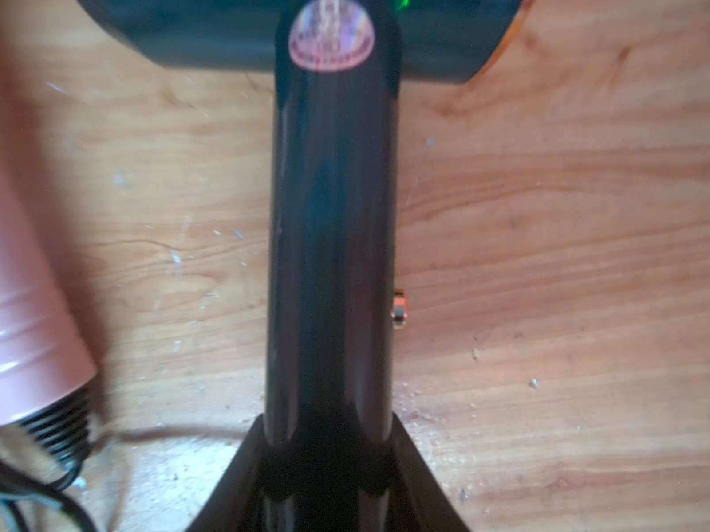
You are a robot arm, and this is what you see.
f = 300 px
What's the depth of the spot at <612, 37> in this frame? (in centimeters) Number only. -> 13.9
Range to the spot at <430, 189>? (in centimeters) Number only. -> 13.6
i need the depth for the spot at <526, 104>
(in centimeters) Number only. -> 13.8
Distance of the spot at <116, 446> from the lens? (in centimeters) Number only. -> 13.2
